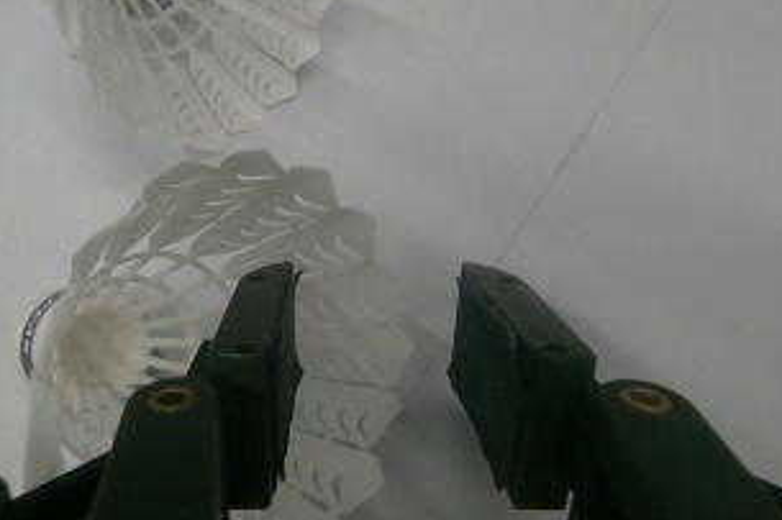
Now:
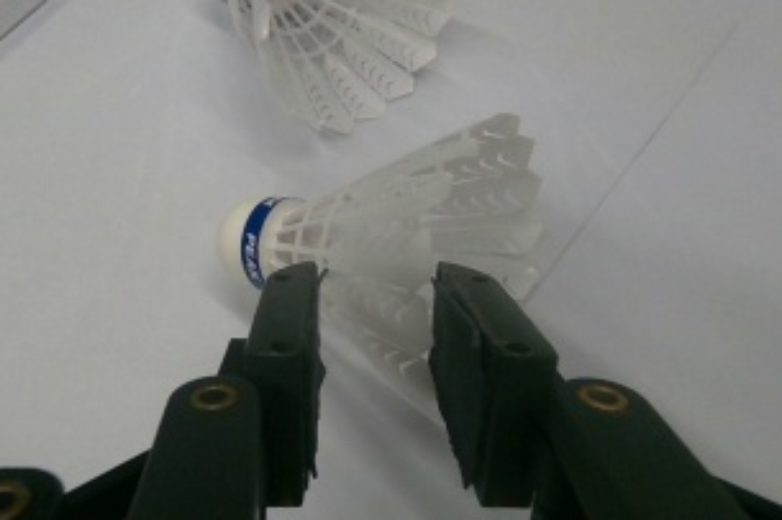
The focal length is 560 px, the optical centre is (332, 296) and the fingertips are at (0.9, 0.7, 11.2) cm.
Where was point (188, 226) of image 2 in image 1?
[33, 276]
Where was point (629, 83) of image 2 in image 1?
[549, 77]
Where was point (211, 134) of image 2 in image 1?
[59, 156]
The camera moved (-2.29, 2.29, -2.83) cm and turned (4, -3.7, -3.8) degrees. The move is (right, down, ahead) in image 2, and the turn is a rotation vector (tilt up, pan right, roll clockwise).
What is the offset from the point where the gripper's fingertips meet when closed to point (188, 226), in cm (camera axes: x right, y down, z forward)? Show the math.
Match in image 1: (33, 276)
Lens distortion: small
Without the rotation = (33, 276) rotated by (-4, 3.7, 3.8) degrees = (79, 297)
Shift in x = 79 − 188 = -109 px
Pixels from centre = 79 − 332 = -253 px
Depth = (focal length × move right − pixels from centre × move ahead) / shift = (560 × (-2.29) − (-253) × (-2.83)) / (-109) = (-1282.4 − 715.99) / (-109) = -1998.39 / (-109) = 18.3 cm
Right of the camera = (x − centre x) × depth / focal length = (188 − 332) × 18.3 / 560 = -4.7 cm
Down from the camera = (y − centre y) × depth / focal length = (226 − 296) × 18.3 / 560 = -2.3 cm
From the fingertips = (right, down, depth) − fingertips = (-4.7, -2.3, 18.3) − (0.9, 0.7, 11.2) = (-5.6, -3.0, 7.1) cm
Between the fingers? no
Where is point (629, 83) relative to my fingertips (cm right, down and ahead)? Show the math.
Match in image 1: (549, 77)
Lens distortion: small
Without the rotation = (549, 77) rotated by (-4, 3.7, 3.8) degrees = (599, 131)
Shift in y = 131 − 83 = 48 px
Pixels from centre = 131 − 296 = -165 px
Depth = (focal length × move down − pixels from centre × move ahead) / shift = (560 × 2.29 − (-165) × (-2.83)) / 48 = (1282.4 − 466.95) / 48 = 815.45 / 48 = 17.0 cm
Right of the camera ≈ 9.2 cm
Down from the camera ≈ -6.5 cm
From the fingertips = (right, down, depth) − fingertips = (9.2, -6.5, 17.0) − (0.9, 0.7, 11.2) = (8.3, -7.2, 5.8) cm
Between the fingers? no
